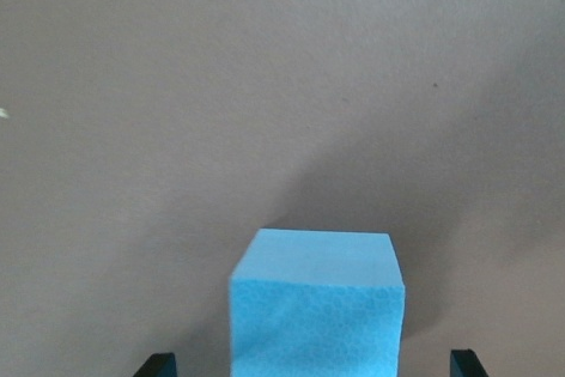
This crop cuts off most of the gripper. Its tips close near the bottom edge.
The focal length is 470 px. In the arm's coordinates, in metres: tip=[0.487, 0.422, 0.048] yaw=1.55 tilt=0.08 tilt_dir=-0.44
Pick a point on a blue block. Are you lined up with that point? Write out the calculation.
Blue block: pixel (317, 339)
Going straight down, the gripper lands at: (314, 359)
Error right in the image: about 0.004 m
Error up in the image: about 0.020 m
Image right, in the arm's axes = (cos(yaw), sin(yaw)) = (cos(1.55), sin(1.55)) = (0.021, 1.000)
Image up, in the arm's axes = (-sin(yaw), cos(yaw)) = (-1.000, 0.021)
Move = error right * image right + error up * image up = 0.004 * (0.021, 1.000) + 0.020 * (-1.000, 0.021) = (-0.020, 0.004) m
Goal = tip + move = (0.487, 0.422) + (-0.020, 0.004) = (0.467, 0.426) m
Length of the move = sqrt((-0.020)^2 + 0.004^2) = 0.02040 m
Lined up (within 0.02 m)? 0.02040 >= 0.02, so no
